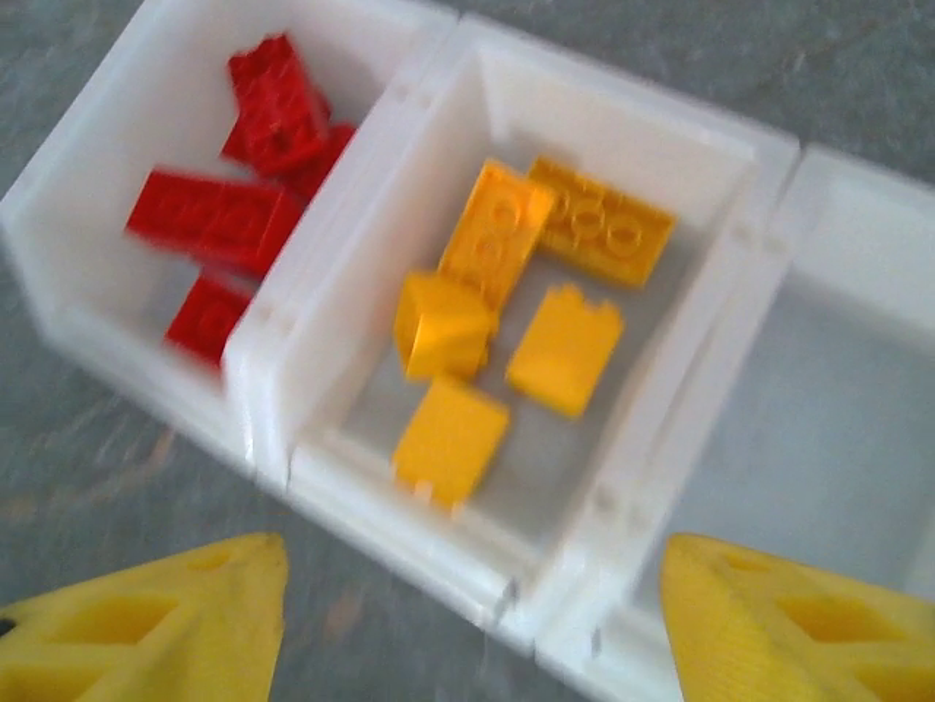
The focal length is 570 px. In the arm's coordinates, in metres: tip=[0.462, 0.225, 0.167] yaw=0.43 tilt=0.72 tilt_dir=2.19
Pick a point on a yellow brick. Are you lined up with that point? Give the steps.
Yellow brick: pixel (560, 359)
Going straight down, the gripper lands at: (533, 519)
Error right in the picture ≈ 0.014 m
Error up in the picture ≈ 0.059 m
Picture right, in the arm's axes = (cos(yaw), sin(yaw)) = (cos(0.43), sin(0.43)) = (0.909, 0.417)
Picture up, in the arm's axes = (-sin(yaw), cos(yaw)) = (-0.417, 0.909)
Move = error right × picture right + error up × picture up = 0.014 × (0.909, 0.417) + 0.059 × (-0.417, 0.909) = (-0.012, 0.059) m
Goal = tip + move = (0.462, 0.225) + (-0.012, 0.059) = (0.450, 0.284) m
Distance to move = √((-0.012)² + 0.059²) = 0.060 m
Lined up (within 0.02 m)? 0.060 ≥ 0.02, so no
